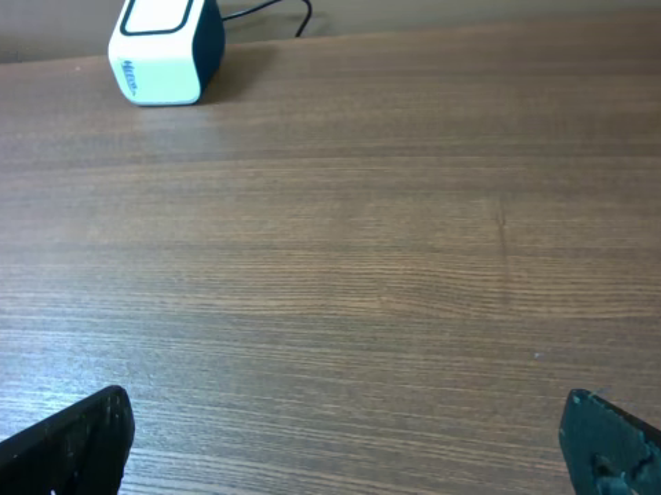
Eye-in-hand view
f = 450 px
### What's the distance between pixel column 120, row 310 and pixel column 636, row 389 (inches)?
About 11.7 inches

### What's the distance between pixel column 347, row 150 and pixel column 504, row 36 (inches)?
About 9.5 inches

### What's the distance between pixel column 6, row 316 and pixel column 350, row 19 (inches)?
About 17.6 inches

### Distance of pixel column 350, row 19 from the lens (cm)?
About 51.7 centimetres

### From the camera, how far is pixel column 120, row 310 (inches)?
About 11.5 inches

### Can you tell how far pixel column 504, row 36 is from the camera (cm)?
About 46.4 centimetres

